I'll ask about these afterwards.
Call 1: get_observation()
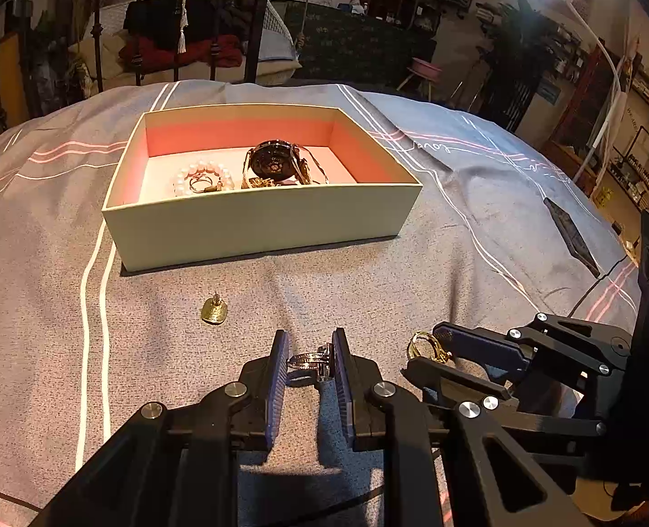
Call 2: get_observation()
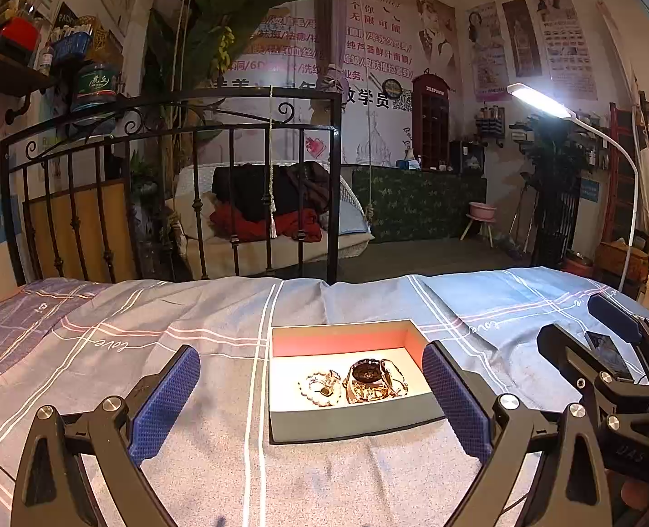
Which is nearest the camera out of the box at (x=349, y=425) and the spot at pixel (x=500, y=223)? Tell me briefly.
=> Pretty sure it's the box at (x=349, y=425).
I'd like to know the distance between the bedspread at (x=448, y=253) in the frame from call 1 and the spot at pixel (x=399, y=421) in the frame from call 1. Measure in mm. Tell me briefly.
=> 161 millimetres or so.
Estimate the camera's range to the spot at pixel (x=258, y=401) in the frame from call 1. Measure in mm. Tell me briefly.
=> 74 millimetres, roughly.
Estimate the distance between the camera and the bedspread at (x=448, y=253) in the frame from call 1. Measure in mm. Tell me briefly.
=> It's about 199 millimetres away.
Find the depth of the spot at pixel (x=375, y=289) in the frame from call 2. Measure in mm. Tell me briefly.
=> I'd estimate 560 millimetres.
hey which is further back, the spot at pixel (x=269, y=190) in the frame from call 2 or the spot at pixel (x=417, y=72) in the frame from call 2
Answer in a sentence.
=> It would be the spot at pixel (x=417, y=72) in the frame from call 2.
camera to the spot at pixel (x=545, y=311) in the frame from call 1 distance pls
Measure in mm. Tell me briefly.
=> Approximately 193 millimetres.
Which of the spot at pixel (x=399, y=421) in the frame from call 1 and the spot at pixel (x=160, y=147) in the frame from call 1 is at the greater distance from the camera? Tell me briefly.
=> The spot at pixel (x=160, y=147) in the frame from call 1.
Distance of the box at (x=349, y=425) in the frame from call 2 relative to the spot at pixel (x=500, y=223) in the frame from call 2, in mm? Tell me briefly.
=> That's roughly 3326 millimetres.
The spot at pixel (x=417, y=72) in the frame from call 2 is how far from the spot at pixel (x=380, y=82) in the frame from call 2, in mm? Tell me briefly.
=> Around 595 millimetres, point to point.
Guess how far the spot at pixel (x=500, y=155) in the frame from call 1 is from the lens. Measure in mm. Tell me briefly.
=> Approximately 439 millimetres.
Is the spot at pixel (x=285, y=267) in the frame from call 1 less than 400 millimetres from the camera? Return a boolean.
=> true
